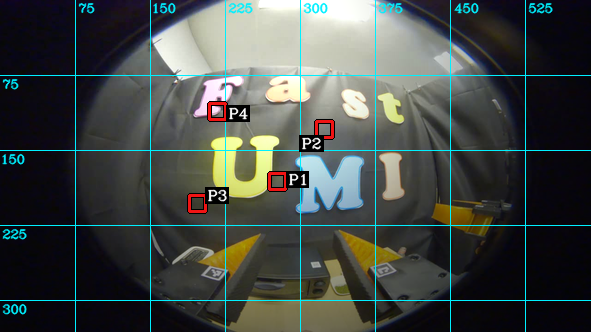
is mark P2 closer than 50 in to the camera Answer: yes
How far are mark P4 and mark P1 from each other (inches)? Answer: 18.0 in
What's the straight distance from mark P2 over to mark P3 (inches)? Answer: 26.1 in
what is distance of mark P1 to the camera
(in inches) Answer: 22.0 in
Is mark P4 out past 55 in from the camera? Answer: no
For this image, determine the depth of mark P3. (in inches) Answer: 21.3 in
